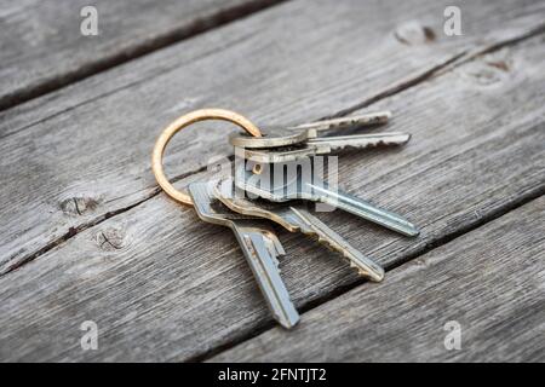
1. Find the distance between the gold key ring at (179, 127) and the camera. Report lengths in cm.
Looks like 28.7 cm.
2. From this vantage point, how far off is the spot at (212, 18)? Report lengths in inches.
Looks like 14.1 in.
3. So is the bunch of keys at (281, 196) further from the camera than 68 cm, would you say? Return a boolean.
false
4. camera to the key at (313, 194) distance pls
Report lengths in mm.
Looks like 280 mm.
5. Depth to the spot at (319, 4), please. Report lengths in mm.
The spot at (319, 4) sits about 367 mm away.
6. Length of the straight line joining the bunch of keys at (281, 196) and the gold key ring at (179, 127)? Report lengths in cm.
~3.8 cm
